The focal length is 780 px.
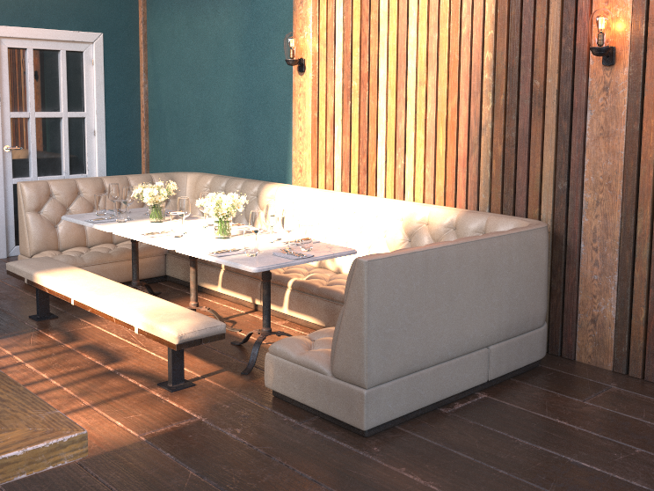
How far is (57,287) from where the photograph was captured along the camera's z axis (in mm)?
5076

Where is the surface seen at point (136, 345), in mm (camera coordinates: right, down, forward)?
(-1210, 631, 5082)

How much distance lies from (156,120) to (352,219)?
3.41 m

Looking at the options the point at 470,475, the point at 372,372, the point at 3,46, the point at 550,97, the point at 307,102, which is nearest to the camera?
the point at 470,475

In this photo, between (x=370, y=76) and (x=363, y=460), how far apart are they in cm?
317

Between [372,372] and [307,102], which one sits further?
[307,102]

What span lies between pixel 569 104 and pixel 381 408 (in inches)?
85.7

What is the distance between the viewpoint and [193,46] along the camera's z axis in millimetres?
7604

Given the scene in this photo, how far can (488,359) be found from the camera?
4.26m

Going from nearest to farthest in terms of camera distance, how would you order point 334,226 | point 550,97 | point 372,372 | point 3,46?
point 372,372 < point 550,97 < point 334,226 < point 3,46

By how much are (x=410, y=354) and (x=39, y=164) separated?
5.36 m

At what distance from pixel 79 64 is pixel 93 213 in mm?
2547

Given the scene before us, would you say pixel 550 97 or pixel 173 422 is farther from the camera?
pixel 550 97

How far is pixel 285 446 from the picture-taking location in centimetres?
364

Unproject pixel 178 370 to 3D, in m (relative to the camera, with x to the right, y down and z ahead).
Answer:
(-0.81, 0.68, 4.36)

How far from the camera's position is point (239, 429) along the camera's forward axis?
3.82 meters

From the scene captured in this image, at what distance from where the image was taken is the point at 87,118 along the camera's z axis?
26.5 ft

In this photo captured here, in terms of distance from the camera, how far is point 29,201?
21.2 ft

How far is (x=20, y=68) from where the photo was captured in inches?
298

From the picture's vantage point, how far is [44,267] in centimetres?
546

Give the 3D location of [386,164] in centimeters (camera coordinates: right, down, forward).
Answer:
(44, -60, 578)

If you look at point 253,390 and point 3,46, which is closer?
point 253,390

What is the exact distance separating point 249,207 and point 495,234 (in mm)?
2942
